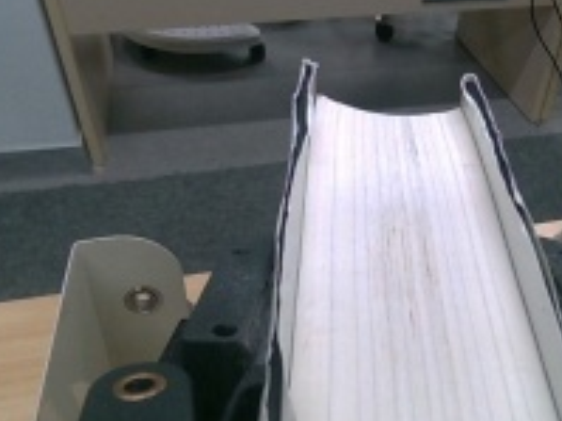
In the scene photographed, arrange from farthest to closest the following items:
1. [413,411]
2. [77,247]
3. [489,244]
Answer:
[77,247] > [489,244] > [413,411]

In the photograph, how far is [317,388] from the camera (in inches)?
3.13

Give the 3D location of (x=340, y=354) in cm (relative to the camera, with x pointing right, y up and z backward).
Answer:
(0.8, -2.0, -8.4)

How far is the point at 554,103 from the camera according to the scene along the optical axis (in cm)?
176.9

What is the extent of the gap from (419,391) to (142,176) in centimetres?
147.2

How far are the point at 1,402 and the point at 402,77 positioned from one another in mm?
1683

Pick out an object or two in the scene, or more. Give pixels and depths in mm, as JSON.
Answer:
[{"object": "book", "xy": [425, 334], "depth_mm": 85}]

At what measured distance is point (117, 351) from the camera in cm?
17.5

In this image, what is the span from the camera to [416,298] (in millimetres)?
91

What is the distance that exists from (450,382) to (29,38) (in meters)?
1.409

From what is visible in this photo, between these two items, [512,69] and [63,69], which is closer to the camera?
[63,69]

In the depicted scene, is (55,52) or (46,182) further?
(46,182)

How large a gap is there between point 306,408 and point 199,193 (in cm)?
138.8

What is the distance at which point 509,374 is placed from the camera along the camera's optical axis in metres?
0.079

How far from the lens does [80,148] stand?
1.502 meters

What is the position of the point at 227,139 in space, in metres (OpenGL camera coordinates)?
(-0.133, 0.178, -1.603)

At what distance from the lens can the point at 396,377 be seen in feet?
0.263

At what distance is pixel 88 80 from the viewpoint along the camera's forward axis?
58.69 inches
